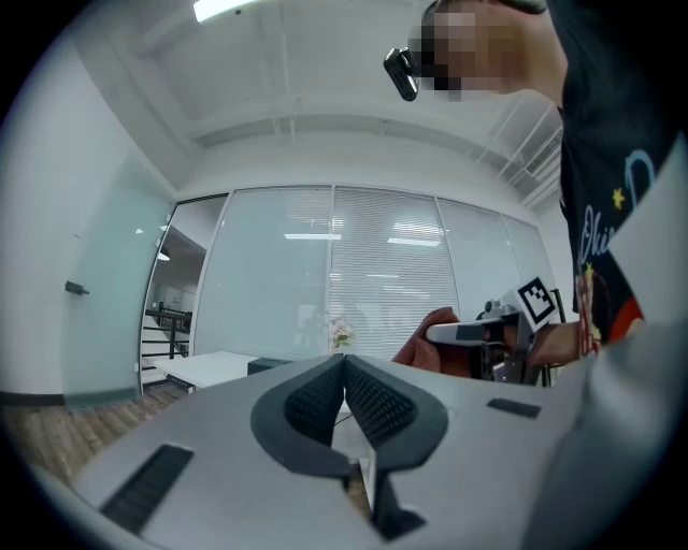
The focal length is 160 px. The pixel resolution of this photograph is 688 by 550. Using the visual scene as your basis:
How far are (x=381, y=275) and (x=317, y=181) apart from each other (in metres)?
1.14

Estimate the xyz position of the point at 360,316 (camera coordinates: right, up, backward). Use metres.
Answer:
(0.118, -0.302, -1.133)

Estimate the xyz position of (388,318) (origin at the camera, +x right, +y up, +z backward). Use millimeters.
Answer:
(323, -323, -1132)

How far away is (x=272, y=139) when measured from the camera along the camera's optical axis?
1.75m

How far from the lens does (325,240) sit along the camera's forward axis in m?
1.30

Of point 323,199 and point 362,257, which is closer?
point 362,257

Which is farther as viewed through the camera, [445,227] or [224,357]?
[445,227]

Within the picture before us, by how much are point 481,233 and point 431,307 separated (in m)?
1.06

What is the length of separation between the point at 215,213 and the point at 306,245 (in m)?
1.48

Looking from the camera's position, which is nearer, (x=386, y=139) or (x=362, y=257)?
(x=362, y=257)

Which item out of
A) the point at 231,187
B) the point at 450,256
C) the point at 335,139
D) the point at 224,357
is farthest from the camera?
the point at 335,139

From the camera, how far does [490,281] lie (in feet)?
4.03

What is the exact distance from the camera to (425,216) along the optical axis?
4.645 feet

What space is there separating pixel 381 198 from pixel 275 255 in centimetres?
110.1

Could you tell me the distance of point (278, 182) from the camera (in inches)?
58.17

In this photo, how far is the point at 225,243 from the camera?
4.161ft

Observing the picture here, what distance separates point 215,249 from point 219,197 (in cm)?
74.0

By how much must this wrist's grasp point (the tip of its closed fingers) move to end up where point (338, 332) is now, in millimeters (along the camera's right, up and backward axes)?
(-44, -291, -812)

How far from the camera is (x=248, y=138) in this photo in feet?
5.82

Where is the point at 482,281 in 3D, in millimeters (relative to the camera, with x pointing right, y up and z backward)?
(1269, -72, -1227)

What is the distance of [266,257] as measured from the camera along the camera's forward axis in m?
1.24

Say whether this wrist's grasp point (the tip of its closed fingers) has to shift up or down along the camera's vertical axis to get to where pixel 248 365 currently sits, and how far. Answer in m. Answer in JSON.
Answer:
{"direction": "down", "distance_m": 0.381}

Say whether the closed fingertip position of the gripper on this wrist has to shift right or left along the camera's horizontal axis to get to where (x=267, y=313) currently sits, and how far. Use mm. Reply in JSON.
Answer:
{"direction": "left", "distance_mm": 577}

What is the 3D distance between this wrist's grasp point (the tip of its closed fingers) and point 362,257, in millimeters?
1181

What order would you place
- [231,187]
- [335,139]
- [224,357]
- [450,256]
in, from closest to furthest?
[224,357] < [450,256] < [231,187] < [335,139]

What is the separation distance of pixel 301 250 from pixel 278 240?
230 millimetres

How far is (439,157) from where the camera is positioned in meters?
1.76
